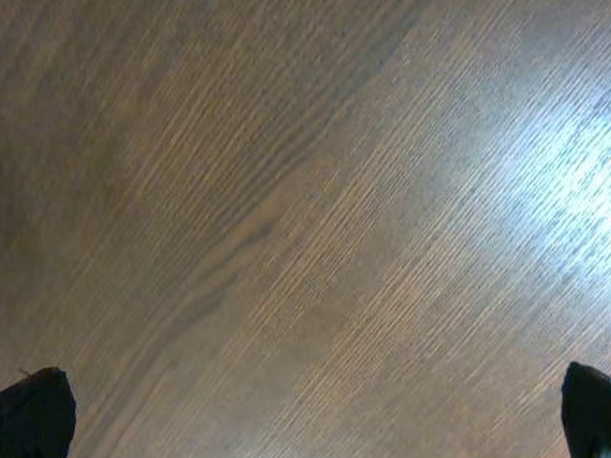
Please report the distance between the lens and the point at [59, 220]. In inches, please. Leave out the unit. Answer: 10
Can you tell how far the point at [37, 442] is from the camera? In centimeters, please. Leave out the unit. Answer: 8
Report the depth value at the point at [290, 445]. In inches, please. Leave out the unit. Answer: 11
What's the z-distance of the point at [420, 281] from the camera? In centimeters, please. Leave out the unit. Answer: 26
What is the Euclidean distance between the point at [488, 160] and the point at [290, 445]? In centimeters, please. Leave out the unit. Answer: 20
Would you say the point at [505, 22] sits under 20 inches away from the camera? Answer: Yes
